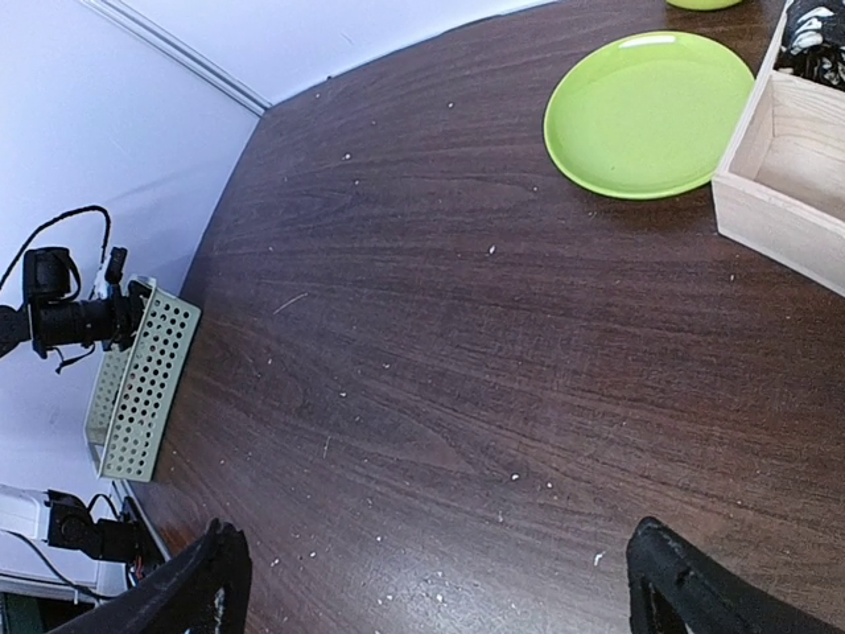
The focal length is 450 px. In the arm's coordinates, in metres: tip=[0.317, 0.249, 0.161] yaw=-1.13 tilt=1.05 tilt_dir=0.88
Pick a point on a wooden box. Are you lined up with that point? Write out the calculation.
Wooden box: at (779, 181)
Spot straight below the gripper: (609, 531)
Error right in the picture ≈ 0.141 m
Error up in the picture ≈ 0.159 m
Picture right, in the arm's axes = (cos(yaw), sin(yaw)) = (cos(-1.13), sin(-1.13)) = (0.427, -0.904)
Picture up, in the arm's axes = (-sin(yaw), cos(yaw)) = (0.904, 0.427)
Move = error right × picture right + error up × picture up = 0.141 × (0.427, -0.904) + 0.159 × (0.904, 0.427) = (0.204, -0.060) m
Target = tip + move = (0.317, 0.249) + (0.204, -0.060) = (0.521, 0.189) m
Distance to move = √(0.204² + (-0.060)²) = 0.213 m
Lined up (within 0.02 m)? 0.213 ≥ 0.02, so no
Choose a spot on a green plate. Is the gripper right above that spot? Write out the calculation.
Green plate: at (641, 119)
Spot straight below the gripper: (609, 531)
Error right in the picture ≈ 0.078 m
Error up in the picture ≈ 0.240 m
Picture right, in the arm's axes = (cos(yaw), sin(yaw)) = (cos(-1.13), sin(-1.13)) = (0.427, -0.904)
Picture up, in the arm's axes = (-sin(yaw), cos(yaw)) = (0.904, 0.427)
Move = error right × picture right + error up × picture up = 0.078 × (0.427, -0.904) + 0.240 × (0.904, 0.427) = (0.250, 0.032) m
Target = tip + move = (0.317, 0.249) + (0.250, 0.032) = (0.567, 0.281) m
Distance to move = √(0.250² + 0.032²) = 0.252 m
Lined up (within 0.02 m)? 0.252 ≥ 0.02, so no
